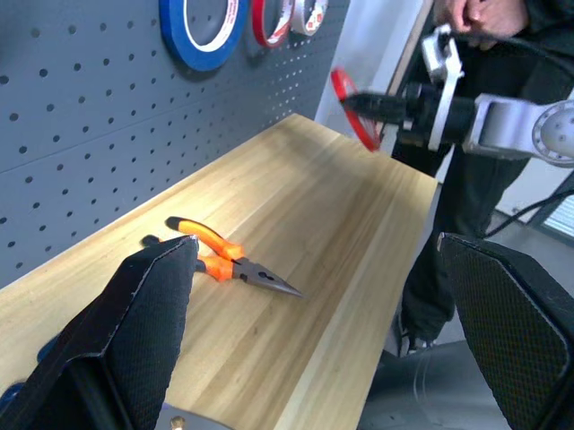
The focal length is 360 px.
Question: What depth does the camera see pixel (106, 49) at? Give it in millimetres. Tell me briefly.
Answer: Looks like 263 mm.

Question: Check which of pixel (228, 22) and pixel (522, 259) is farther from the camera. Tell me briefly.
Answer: Pixel (228, 22) is the more distant one.

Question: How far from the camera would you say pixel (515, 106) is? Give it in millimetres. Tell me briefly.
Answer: Depth: 337 mm.

